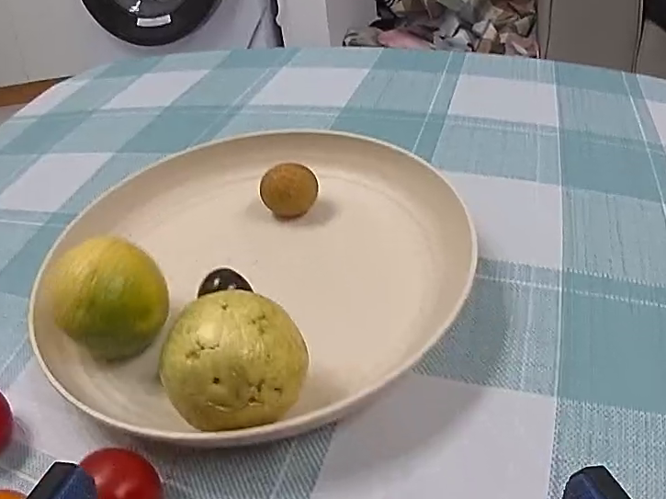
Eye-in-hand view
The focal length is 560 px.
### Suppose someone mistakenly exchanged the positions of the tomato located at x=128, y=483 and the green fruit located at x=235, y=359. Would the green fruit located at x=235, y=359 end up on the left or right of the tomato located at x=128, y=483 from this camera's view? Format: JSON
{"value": "left"}

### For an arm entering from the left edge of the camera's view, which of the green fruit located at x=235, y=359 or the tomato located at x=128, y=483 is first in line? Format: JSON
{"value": "the tomato"}

